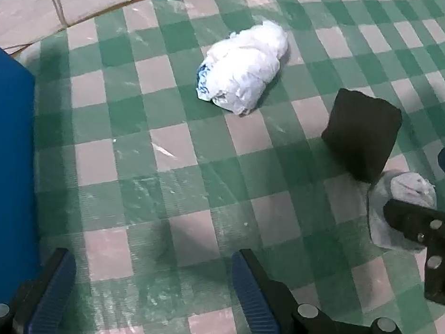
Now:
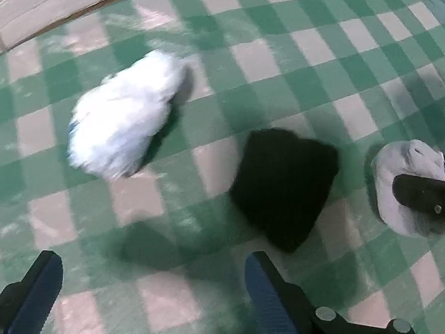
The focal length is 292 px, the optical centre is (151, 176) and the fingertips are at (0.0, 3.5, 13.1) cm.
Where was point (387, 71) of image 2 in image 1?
[429, 65]
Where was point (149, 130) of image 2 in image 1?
[267, 77]
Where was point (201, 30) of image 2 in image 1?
[292, 13]
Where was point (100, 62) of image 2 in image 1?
[212, 26]
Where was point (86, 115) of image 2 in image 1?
[223, 56]
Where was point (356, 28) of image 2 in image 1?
[406, 29]
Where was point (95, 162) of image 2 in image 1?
[230, 93]
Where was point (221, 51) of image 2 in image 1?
[308, 31]
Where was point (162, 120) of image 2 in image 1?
[275, 73]
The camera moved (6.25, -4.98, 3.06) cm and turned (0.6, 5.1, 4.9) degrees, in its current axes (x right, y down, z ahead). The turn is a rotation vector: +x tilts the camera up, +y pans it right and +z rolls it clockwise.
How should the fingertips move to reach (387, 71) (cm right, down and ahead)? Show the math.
Same point in image 1: (429, 65)
Lens distortion: too large to triangulate
Estimated depth ≈ 18.3 cm
Right of the camera ≈ 20.9 cm
Down from the camera ≈ -9.3 cm
Offset = (right, down, depth) − fingertips = (20.9, -9.3, 18.3) − (0.0, 3.5, 13.1) = (20.9, -12.8, 5.2) cm
Would the fingertips close on that exact spot? no
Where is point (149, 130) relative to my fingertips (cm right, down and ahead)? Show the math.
Same point in image 1: (267, 77)
Lens distortion: too large to triangulate
Estimated depth ≈ 16.8 cm
Right of the camera = (x − centre x) × depth ÷ focal length = (149 − 151) × 16.8 ÷ 292 = -0.1 cm
Down from the camera = (y − centre y) × depth ÷ focal length = (130 − 176) × 16.8 ÷ 292 = -2.6 cm
Offset = (right, down, depth) − fingertips = (-0.1, -2.6, 16.8) − (0.0, 3.5, 13.1) = (-0.1, -6.1, 3.7) cm
Would the fingertips close on that exact spot? no
